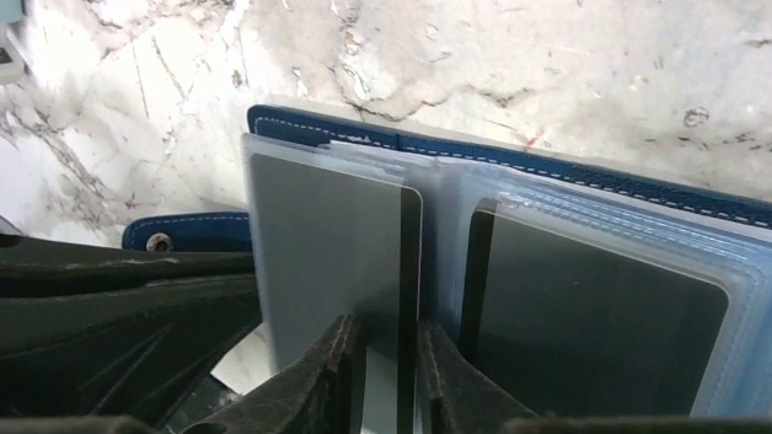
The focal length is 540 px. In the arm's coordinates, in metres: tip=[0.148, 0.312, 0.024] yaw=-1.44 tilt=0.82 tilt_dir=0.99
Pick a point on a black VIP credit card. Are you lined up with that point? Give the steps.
Black VIP credit card: at (591, 326)
Where the gripper would land if lowered straight down: (389, 329)
Gap right in the picture ~ 0.055 m
Gap up in the picture ~ 0.018 m
Picture right, in the arm's axes = (cos(yaw), sin(yaw)) = (cos(-1.44), sin(-1.44)) = (0.130, -0.991)
Picture up, in the arm's axes = (-sin(yaw), cos(yaw)) = (0.991, 0.130)
Move = gap right * picture right + gap up * picture up = 0.055 * (0.130, -0.991) + 0.018 * (0.991, 0.130) = (0.025, -0.052) m
Target = tip + move = (0.148, 0.312) + (0.025, -0.052) = (0.173, 0.260) m
Distance to move = sqrt(0.025**2 + (-0.052)**2) = 0.058 m
Lined up (within 0.02 m)? 0.058 >= 0.02, so no
